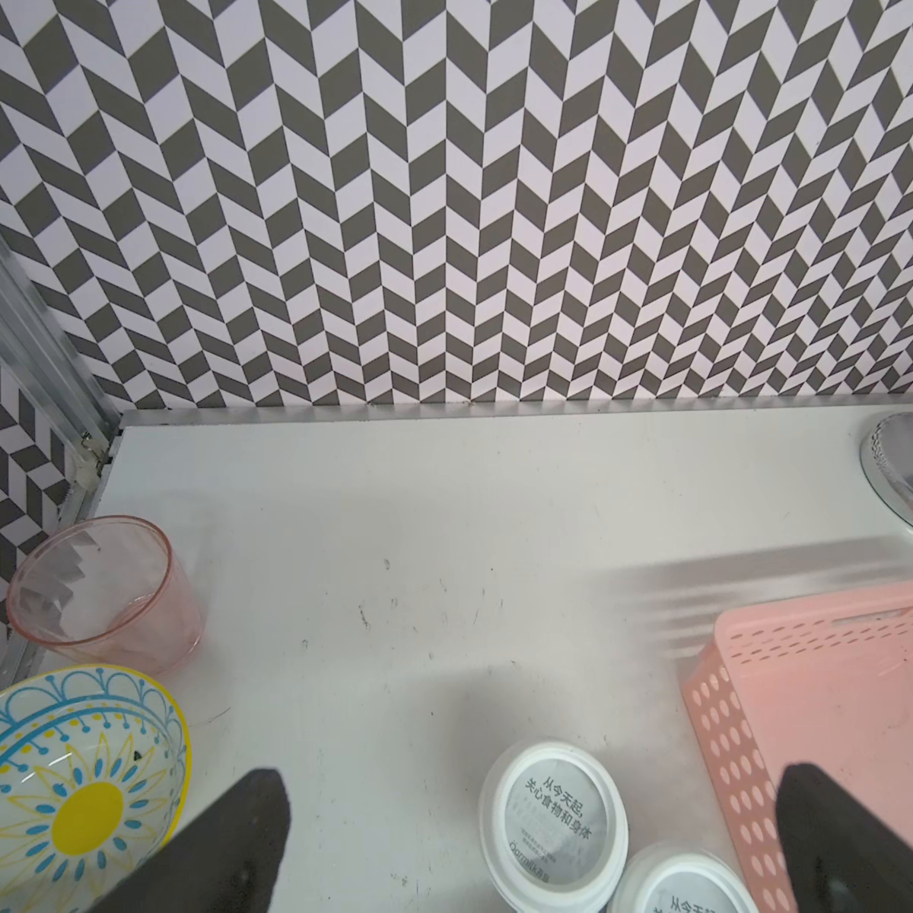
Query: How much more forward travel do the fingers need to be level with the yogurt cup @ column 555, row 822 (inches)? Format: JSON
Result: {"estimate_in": 3.4}
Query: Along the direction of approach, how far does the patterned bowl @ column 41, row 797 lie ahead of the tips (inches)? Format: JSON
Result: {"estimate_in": 4.2}
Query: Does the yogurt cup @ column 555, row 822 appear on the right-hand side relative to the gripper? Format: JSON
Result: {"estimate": true}
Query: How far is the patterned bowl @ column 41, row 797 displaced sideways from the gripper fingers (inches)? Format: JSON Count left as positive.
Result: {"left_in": 9.4}
